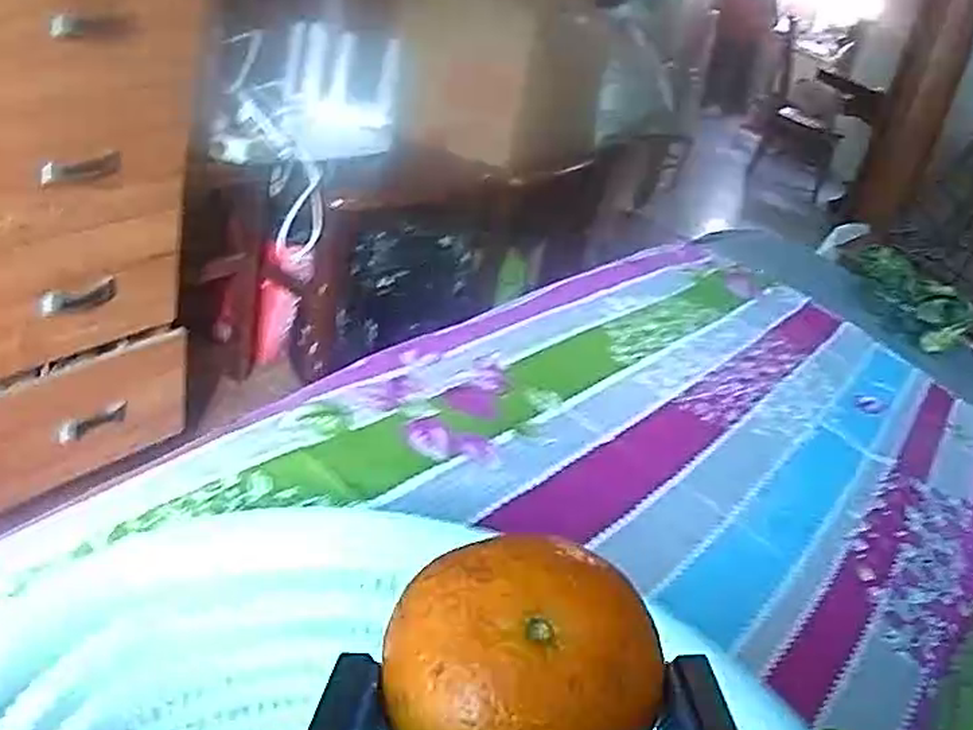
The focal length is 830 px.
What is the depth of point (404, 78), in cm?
147.3
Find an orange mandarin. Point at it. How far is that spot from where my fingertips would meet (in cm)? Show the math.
Where the fingertips would meet: pixel (506, 701), depth: about 13.1 cm
Orange mandarin: pixel (524, 668), depth: about 10.4 cm
Forward = object depth - fingertip depth = 10.4 - 13.1 = -2.7 cm
Right of the fingertips: about 0.2 cm
Down from the fingertips: about -1.2 cm
Straight-line distance = sqrt(forward^2 + right^2 + down^2) = sqrt((-2.7)^2 + 0.2^2 + (-1.2)^2) = 3.0 cm
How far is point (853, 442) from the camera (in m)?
0.79
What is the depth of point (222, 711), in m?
0.34
